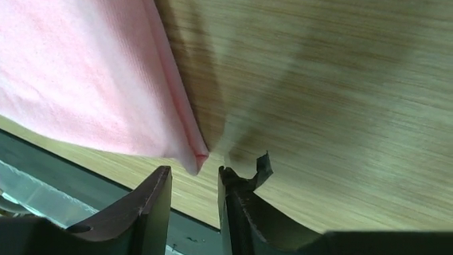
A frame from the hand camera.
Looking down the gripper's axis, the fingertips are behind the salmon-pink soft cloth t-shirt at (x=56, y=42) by 0.022 metres.
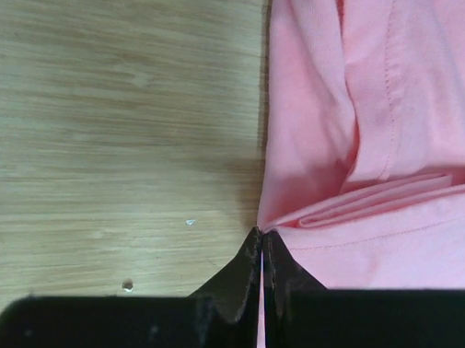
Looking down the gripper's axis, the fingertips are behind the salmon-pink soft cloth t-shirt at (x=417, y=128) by 0.048 metres.
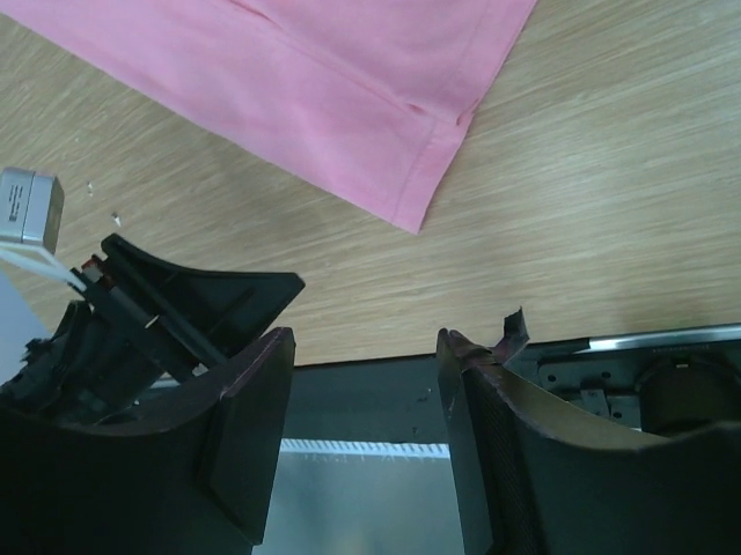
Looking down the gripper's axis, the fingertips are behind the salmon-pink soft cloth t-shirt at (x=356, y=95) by 0.230 metres.
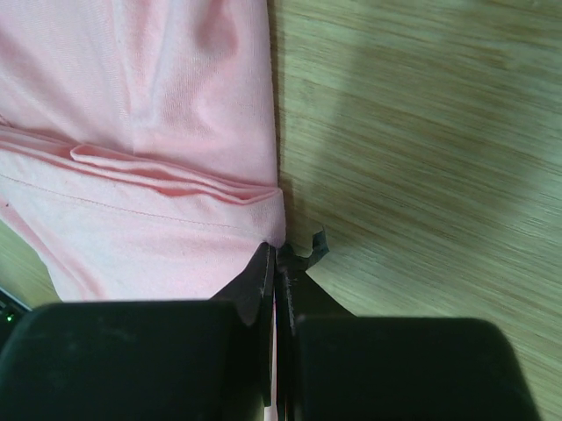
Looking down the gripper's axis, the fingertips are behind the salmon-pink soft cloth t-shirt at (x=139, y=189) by 0.032 metres.
